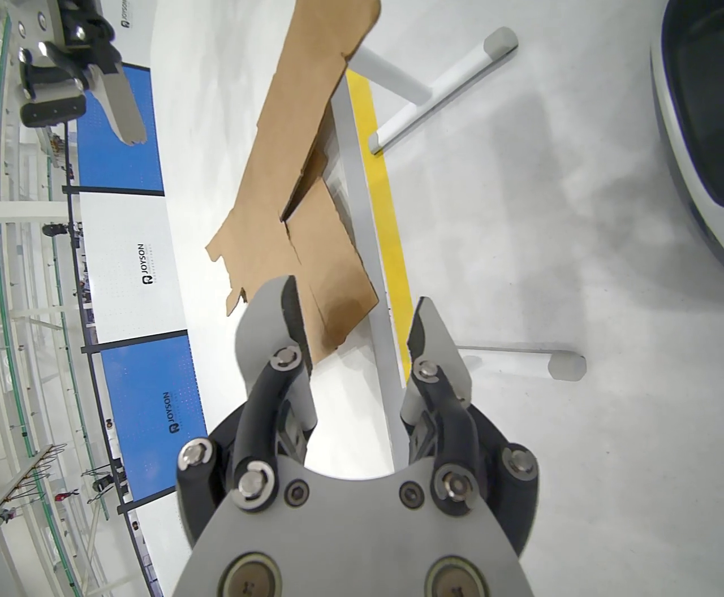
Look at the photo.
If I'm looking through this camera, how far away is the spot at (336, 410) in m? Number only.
0.17

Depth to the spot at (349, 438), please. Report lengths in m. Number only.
0.16

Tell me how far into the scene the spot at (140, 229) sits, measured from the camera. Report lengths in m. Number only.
2.61

